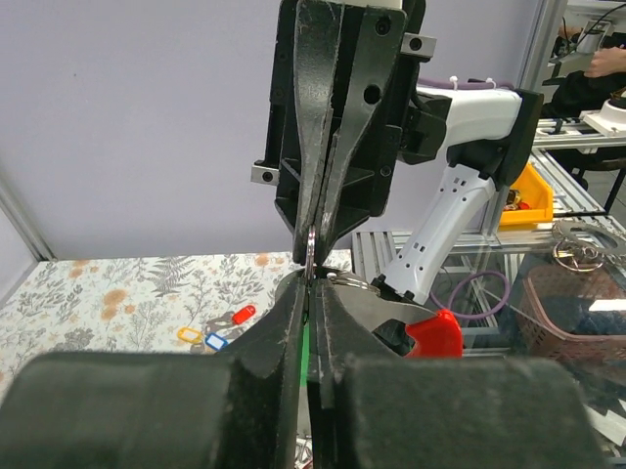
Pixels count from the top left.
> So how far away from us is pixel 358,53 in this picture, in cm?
16.4 centimetres
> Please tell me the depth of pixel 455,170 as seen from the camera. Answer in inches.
20.2 inches
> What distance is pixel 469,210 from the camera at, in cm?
50.2 centimetres
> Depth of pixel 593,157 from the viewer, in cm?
127.5 centimetres
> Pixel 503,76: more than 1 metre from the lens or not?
No
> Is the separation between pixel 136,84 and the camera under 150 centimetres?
Yes
